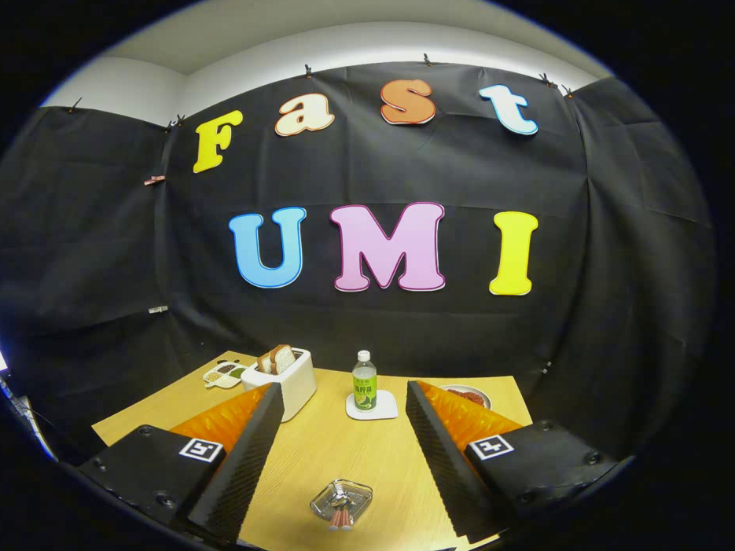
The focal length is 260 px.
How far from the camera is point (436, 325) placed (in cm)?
84.0

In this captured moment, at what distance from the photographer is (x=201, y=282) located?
0.983 metres

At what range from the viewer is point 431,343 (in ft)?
2.798

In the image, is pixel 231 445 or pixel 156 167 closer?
pixel 231 445

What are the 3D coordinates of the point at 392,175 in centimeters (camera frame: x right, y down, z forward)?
(8.5, -36.6, 76.8)

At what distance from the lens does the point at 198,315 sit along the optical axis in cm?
103.5

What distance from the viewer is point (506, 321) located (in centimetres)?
79.9

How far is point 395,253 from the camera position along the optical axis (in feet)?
2.657

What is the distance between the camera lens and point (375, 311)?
0.865 metres

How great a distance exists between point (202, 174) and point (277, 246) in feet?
1.865

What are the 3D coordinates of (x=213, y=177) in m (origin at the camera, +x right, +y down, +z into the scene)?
(-0.643, -0.492, 0.881)

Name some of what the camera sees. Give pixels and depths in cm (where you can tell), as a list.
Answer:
- wooden table (326,455): 44.0 cm
- white toaster (287,380): 57.4 cm
- small clear glass plate (342,498)
- small snack dish (224,375): 77.7 cm
- green-labelled bottle (365,382): 58.4 cm

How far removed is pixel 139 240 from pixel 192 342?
0.659 metres

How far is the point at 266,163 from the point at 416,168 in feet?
1.776

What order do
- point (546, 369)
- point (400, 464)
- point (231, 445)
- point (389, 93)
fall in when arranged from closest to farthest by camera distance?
point (231, 445) → point (400, 464) → point (389, 93) → point (546, 369)

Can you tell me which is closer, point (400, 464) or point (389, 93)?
point (400, 464)

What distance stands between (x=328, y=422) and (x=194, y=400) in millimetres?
461

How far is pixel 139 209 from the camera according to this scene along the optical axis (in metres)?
0.863
